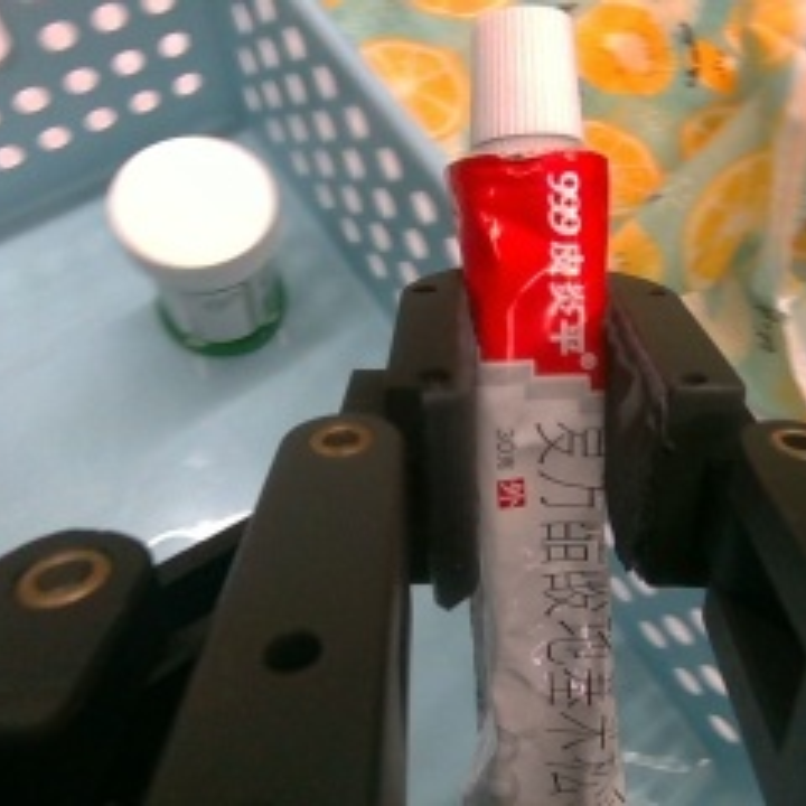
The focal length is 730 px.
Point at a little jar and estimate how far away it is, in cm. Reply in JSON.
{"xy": [193, 196], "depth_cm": 18.4}
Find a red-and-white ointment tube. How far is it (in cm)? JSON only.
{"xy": [528, 179], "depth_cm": 9.2}
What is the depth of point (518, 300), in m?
0.095
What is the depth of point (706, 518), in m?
0.089
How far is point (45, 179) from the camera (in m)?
0.233
